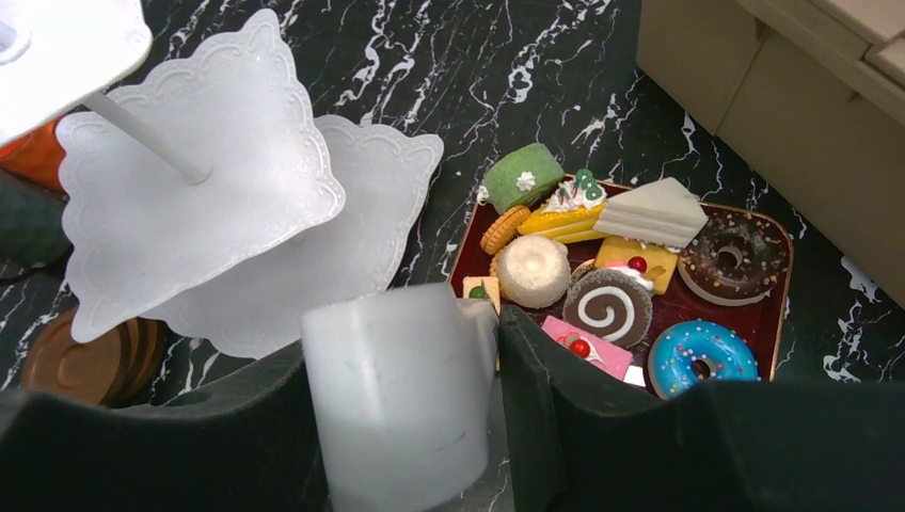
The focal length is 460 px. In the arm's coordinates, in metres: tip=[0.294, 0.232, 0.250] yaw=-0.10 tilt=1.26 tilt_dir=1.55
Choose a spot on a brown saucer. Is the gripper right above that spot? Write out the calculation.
Brown saucer: pixel (77, 370)
Going straight down, the gripper lands at: (514, 390)
Gap right in the image ≈ -0.392 m
Gap up in the image ≈ 0.026 m
Image right, in the arm's axes = (cos(yaw), sin(yaw)) = (cos(-0.10), sin(-0.10)) = (0.995, -0.100)
Image up, in the arm's axes = (-sin(yaw), cos(yaw)) = (0.100, 0.995)
Move = gap right * image right + gap up * image up = -0.392 * (0.995, -0.100) + 0.026 * (0.100, 0.995) = (-0.387, 0.065) m
New position = tip + move = (0.294, 0.232) + (-0.387, 0.065) = (-0.093, 0.297) m
Distance to move = sqrt((-0.387)^2 + 0.065^2) = 0.392 m
Lined up (within 0.02 m)? 0.392 >= 0.02, so no
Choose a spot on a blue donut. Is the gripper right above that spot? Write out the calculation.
Blue donut: pixel (699, 340)
Going straight down, the gripper lands at: (514, 390)
Gap right in the image ≈ 0.132 m
Gap up in the image ≈ 0.024 m
Image right, in the arm's axes = (cos(yaw), sin(yaw)) = (cos(-0.10), sin(-0.10)) = (0.995, -0.100)
Image up, in the arm's axes = (-sin(yaw), cos(yaw)) = (0.100, 0.995)
Move = gap right * image right + gap up * image up = 0.132 * (0.995, -0.100) + 0.024 * (0.100, 0.995) = (0.134, 0.011) m
New position = tip + move = (0.294, 0.232) + (0.134, 0.011) = (0.428, 0.243) m
Distance to move = sqrt(0.134^2 + 0.011^2) = 0.134 m
Lined up (within 0.02 m)? 0.134 >= 0.02, so no
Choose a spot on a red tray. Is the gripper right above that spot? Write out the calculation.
Red tray: pixel (756, 320)
Going straight down, the gripper lands at: (514, 390)
Gap right in the image ≈ 0.180 m
Gap up in the image ≈ 0.041 m
Image right, in the arm's axes = (cos(yaw), sin(yaw)) = (cos(-0.10), sin(-0.10)) = (0.995, -0.100)
Image up, in the arm's axes = (-sin(yaw), cos(yaw)) = (0.100, 0.995)
Move = gap right * image right + gap up * image up = 0.180 * (0.995, -0.100) + 0.041 * (0.100, 0.995) = (0.183, 0.023) m
New position = tip + move = (0.294, 0.232) + (0.183, 0.023) = (0.477, 0.255) m
Distance to move = sqrt(0.183^2 + 0.023^2) = 0.184 m
Lined up (within 0.02 m)? 0.184 >= 0.02, so no
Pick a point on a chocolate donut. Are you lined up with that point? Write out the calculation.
Chocolate donut: pixel (733, 261)
Going straight down, the gripper lands at: (514, 390)
Gap right in the image ≈ 0.165 m
Gap up in the image ≈ 0.079 m
Image right, in the arm's axes = (cos(yaw), sin(yaw)) = (cos(-0.10), sin(-0.10)) = (0.995, -0.100)
Image up, in the arm's axes = (-sin(yaw), cos(yaw)) = (0.100, 0.995)
Move = gap right * image right + gap up * image up = 0.165 * (0.995, -0.100) + 0.079 * (0.100, 0.995) = (0.172, 0.062) m
New position = tip + move = (0.294, 0.232) + (0.172, 0.062) = (0.466, 0.294) m
Distance to move = sqrt(0.172^2 + 0.062^2) = 0.183 m
Lined up (within 0.02 m)? 0.183 >= 0.02, so no
